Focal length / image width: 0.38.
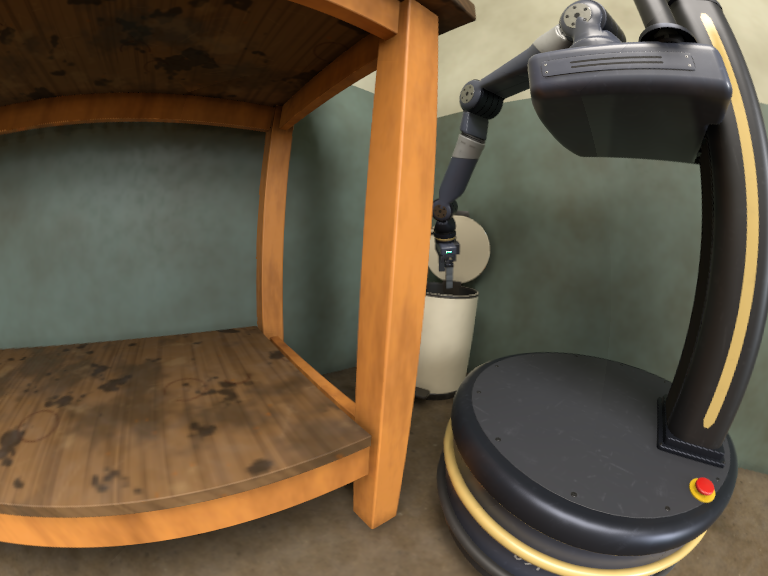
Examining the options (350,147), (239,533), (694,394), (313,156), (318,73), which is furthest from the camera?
(350,147)

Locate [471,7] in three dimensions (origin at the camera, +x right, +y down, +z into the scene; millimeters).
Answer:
(128, -410, 267)

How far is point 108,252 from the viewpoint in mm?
495

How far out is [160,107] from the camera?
439 millimetres

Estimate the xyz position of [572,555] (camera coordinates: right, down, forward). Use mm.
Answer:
(209, 297, 171)

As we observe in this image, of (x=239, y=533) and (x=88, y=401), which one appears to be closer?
(x=88, y=401)

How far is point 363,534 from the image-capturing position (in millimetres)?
381

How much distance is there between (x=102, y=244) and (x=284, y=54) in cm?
62.5

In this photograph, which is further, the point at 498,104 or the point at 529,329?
the point at 529,329

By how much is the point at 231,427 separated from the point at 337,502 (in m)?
0.288

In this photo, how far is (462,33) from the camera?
91.4 cm

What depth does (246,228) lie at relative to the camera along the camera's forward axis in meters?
0.744

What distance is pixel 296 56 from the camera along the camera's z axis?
40.2 cm

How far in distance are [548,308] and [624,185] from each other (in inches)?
18.06

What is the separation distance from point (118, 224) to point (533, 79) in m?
0.909

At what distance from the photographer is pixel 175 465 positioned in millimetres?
228

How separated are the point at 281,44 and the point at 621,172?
904 millimetres

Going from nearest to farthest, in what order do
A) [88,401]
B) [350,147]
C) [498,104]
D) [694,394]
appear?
[694,394] < [88,401] < [498,104] < [350,147]

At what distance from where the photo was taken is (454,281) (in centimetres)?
102.5

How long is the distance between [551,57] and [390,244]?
0.342 meters

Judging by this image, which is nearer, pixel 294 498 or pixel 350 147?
pixel 294 498

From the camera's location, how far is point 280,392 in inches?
17.15

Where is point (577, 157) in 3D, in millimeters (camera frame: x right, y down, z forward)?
(599, -404, 693)
